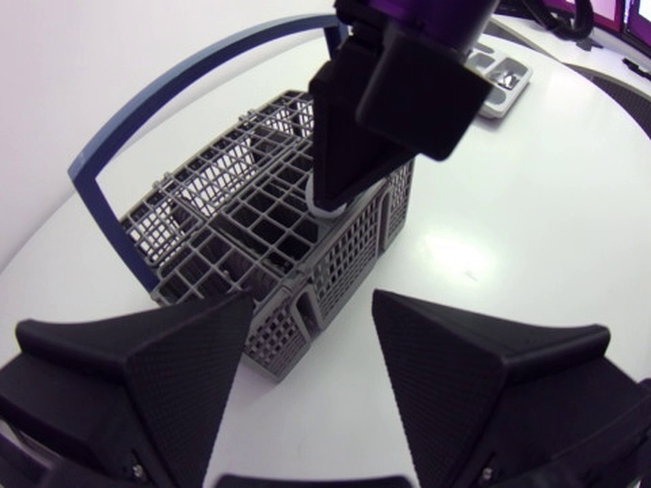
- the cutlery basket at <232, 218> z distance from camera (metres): 0.188
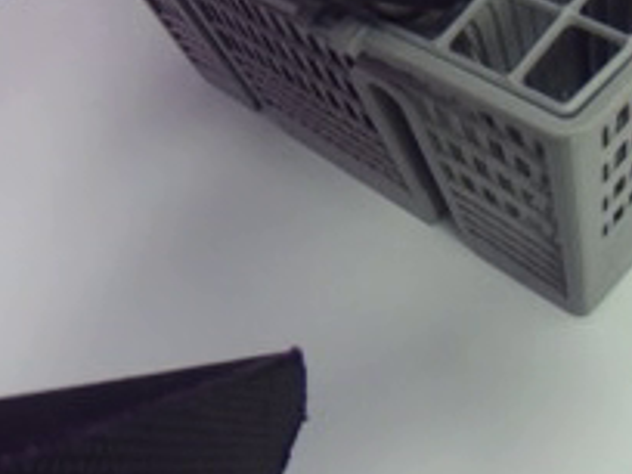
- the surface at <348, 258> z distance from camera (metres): 0.255
